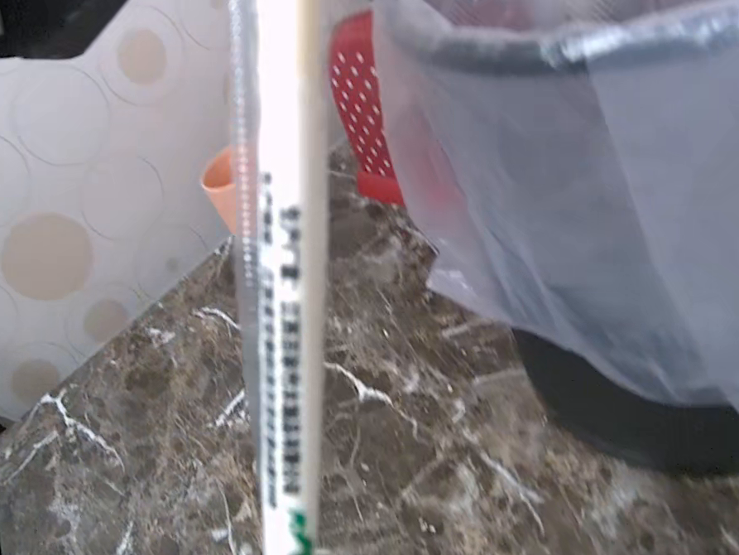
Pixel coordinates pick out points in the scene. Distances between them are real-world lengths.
> Let me check the distance from pixel (x=587, y=350) to pixel (x=610, y=170).
0.109 metres
> How much farther off is pixel (x=563, y=509) than pixel (x=665, y=70)?
0.187 metres
> Give me the range from the camera to pixel (x=587, y=350).
0.280 metres
> How far away does pixel (x=377, y=456) sit from the point where this was shot?
0.418 metres
> Let me check the distance from pixel (x=14, y=289) to pixel (x=563, y=509).
0.612 metres
> Work out which of pixel (x=14, y=289) and pixel (x=606, y=62) is closer to the camera.
Pixel (x=606, y=62)
> Give the depth of pixel (x=610, y=170) relative to the camera.
0.196 metres
